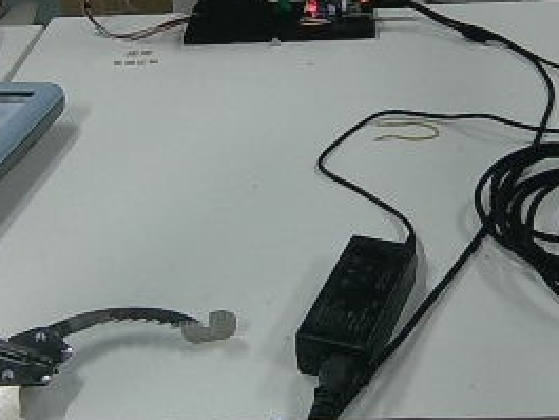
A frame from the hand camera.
pixel (519, 83) observed depth = 88 cm.
pixel (513, 389) ↔ pixel (193, 203) distance = 29 cm.
pixel (519, 83) distance from pixel (454, 49) = 9 cm.
farther one between pixel (513, 389) and pixel (543, 157) = Pixel (543, 157).
camera-to-pixel (64, 364) distance = 61 cm.
Distance (pixel (64, 364), pixel (543, 157)) = 38 cm.
